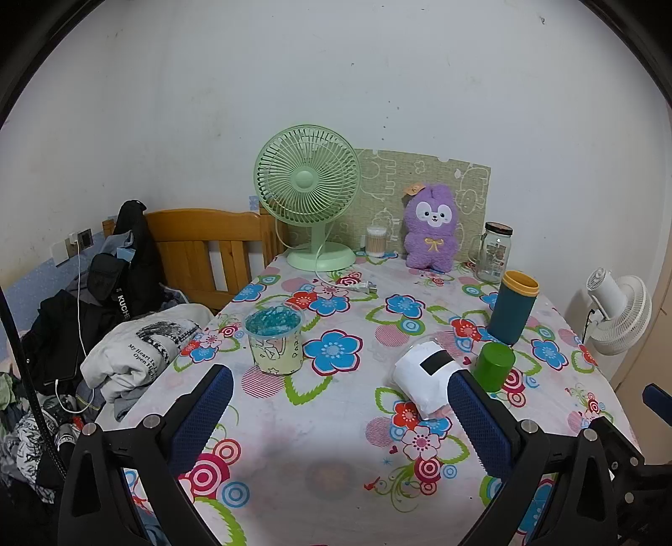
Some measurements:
Give me the depth of point (357, 139). Use a full sentence.
Answer:
Along the camera's viewing axis, point (357, 139) is 593 mm out.
Give me the depth of point (300, 274). Use a full sentence.
Answer:
Along the camera's viewing axis, point (300, 274) is 580 mm out.
Give me the depth of point (190, 213). Use a full sentence.
Answer:
Along the camera's viewing axis, point (190, 213) is 726 mm out.
Give me the depth of point (465, 147). Use a full sentence.
Answer:
Along the camera's viewing axis, point (465, 147) is 546 mm out.
Give me the depth of point (518, 268). Use a full sentence.
Answer:
Along the camera's viewing axis, point (518, 268) is 659 mm out.
Give me the depth of point (234, 110). Use a full sentence.
Answer:
Along the camera's viewing axis, point (234, 110) is 585 mm out.
For this image, is point (317, 124) less than 320 mm away from the camera? Write 1 for yes and 0 for no.
Answer:
0
What's the straight distance from point (357, 139) over to point (190, 213)? Use a full sentence.
Answer:
Going straight from point (357, 139) to point (190, 213) covers 572 mm.
